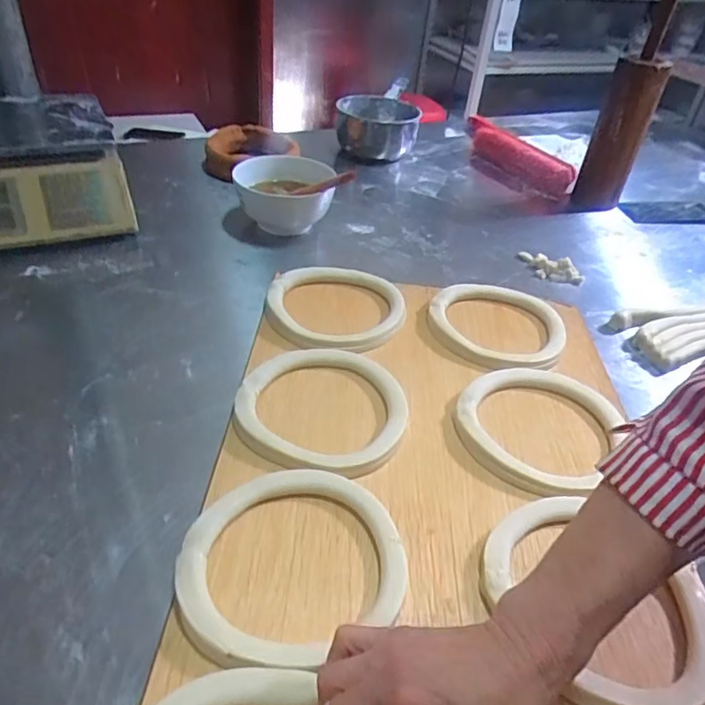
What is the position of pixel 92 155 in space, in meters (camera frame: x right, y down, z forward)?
(-0.363, -0.275, 0.786)

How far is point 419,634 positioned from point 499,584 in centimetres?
11.1

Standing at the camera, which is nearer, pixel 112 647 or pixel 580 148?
pixel 112 647

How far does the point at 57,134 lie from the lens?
823mm

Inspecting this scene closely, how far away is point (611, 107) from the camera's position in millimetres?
970

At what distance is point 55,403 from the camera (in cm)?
54.9

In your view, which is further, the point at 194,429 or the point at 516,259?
the point at 516,259

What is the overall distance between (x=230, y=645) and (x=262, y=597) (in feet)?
0.14

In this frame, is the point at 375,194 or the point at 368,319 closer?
the point at 368,319

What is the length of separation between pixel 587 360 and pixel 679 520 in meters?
0.38

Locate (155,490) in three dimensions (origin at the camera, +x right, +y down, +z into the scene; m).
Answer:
(-0.167, 0.117, 0.476)

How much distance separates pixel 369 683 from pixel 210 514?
0.613ft

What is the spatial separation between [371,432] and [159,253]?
418mm

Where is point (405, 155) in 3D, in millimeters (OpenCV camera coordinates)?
(108, -403, 1146)

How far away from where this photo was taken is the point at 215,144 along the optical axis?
1005 mm

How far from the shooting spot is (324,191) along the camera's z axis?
0.80 meters

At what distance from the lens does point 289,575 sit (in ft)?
1.38

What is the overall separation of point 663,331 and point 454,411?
319 mm

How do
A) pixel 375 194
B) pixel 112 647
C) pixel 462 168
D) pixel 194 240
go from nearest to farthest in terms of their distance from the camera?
1. pixel 112 647
2. pixel 194 240
3. pixel 375 194
4. pixel 462 168

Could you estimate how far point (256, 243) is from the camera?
0.84 metres

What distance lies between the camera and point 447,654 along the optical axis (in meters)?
0.31

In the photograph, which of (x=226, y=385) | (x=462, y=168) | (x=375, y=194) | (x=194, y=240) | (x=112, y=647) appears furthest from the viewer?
(x=462, y=168)

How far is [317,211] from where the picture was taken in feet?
2.68
